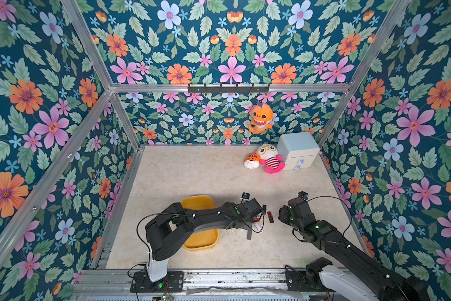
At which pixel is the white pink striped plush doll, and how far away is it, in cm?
(267, 154), 109.3 cm
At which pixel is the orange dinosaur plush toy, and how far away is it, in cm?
(262, 114), 98.3 cm
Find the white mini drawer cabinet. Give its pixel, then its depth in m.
(299, 150), 1.015 m
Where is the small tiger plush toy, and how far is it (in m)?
(252, 160), 1.073 m
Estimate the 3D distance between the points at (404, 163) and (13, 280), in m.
1.308
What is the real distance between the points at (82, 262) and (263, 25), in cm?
121.1
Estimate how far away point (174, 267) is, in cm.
79.4
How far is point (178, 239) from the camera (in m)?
0.458
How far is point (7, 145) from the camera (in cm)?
51.7
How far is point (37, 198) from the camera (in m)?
0.556
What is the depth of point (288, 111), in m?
1.081
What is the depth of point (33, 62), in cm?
58.7
